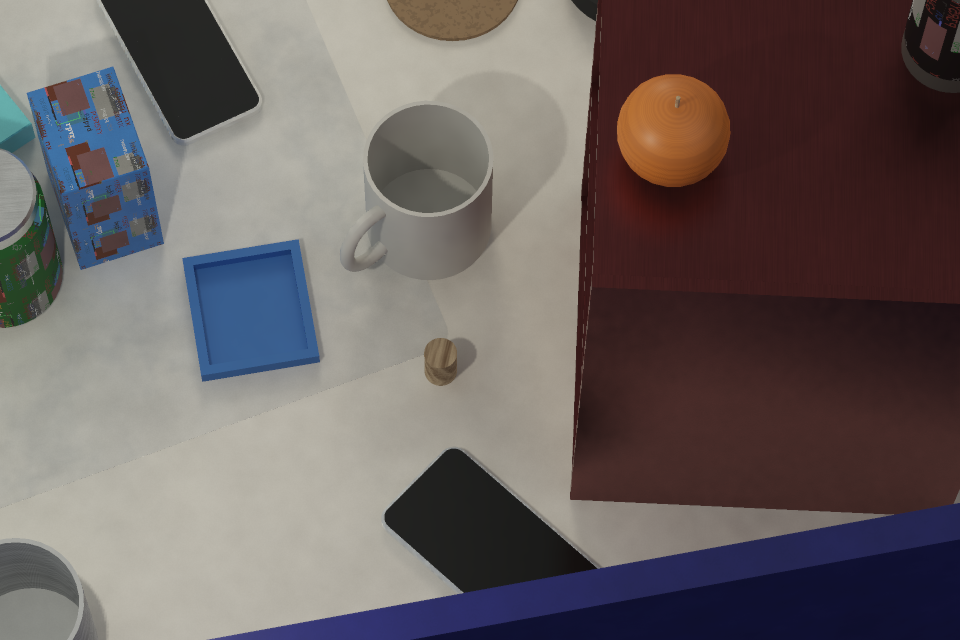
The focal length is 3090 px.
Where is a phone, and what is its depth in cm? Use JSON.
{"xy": [476, 528], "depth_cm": 207.2}
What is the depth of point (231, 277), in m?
2.151
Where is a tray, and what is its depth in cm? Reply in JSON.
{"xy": [250, 310], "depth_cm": 214.1}
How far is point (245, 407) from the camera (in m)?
2.114
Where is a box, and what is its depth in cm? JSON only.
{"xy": [96, 167], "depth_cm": 205.4}
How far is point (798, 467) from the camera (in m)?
2.016
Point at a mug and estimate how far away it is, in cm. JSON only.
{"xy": [424, 179], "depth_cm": 218.2}
